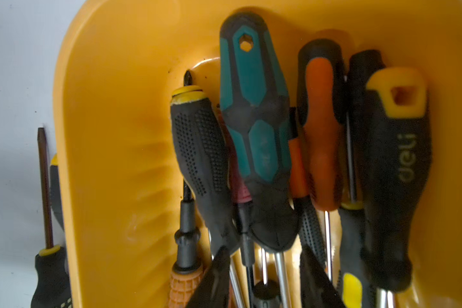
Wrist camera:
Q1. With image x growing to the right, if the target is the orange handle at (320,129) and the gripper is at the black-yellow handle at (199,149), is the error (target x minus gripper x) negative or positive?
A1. positive

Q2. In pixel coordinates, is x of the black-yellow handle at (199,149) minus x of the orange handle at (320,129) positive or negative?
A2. negative

